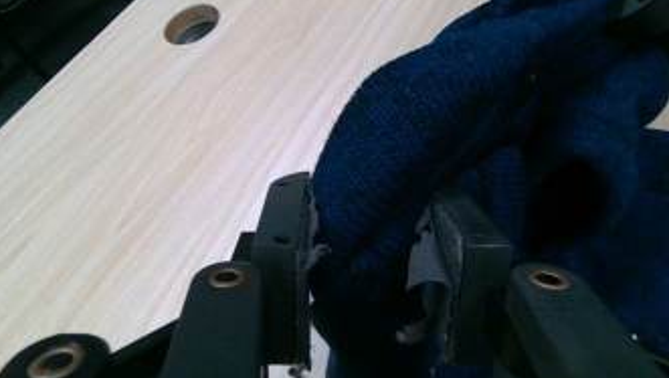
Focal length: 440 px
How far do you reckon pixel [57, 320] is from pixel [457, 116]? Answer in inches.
About 10.1 inches.
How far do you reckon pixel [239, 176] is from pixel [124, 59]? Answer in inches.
About 7.0 inches.
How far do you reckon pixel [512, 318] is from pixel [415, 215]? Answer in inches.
About 1.2 inches.
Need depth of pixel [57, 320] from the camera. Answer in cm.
About 24.6 centimetres.
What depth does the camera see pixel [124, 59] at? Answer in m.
About 0.360 metres.
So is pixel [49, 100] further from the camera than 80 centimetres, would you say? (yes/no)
No.
